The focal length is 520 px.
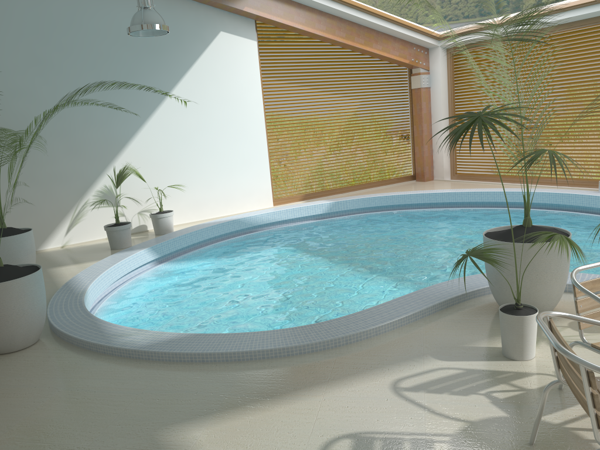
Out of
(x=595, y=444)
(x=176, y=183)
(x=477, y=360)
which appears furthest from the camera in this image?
(x=176, y=183)

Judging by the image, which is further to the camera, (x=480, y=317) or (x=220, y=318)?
(x=220, y=318)

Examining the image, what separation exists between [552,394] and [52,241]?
7.81 metres

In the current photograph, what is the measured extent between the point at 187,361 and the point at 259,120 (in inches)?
278

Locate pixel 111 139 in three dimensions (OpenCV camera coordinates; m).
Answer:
(-3.20, -1.45, 8.81)

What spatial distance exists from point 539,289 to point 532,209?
19.7 ft

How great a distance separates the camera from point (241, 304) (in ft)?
19.1

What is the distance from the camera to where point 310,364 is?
3.70 meters

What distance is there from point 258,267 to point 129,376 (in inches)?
142

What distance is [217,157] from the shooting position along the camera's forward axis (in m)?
9.88

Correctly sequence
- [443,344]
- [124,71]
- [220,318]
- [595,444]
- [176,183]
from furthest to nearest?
[176,183]
[124,71]
[220,318]
[443,344]
[595,444]

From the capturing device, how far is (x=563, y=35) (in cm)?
983

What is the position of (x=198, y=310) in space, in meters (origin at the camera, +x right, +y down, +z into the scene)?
(-1.12, 0.95, 5.78)

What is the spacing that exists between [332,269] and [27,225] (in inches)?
198

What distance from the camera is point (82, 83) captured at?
27.8ft

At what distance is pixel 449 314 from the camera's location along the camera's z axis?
172 inches

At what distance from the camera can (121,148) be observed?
8914 millimetres

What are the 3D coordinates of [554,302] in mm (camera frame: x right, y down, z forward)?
(2002, 606, 4086)

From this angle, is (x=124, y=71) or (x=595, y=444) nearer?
(x=595, y=444)

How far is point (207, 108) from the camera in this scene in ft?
31.7

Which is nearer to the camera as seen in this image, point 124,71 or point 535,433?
point 535,433

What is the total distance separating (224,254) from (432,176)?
6.36m

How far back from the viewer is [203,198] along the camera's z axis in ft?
32.2
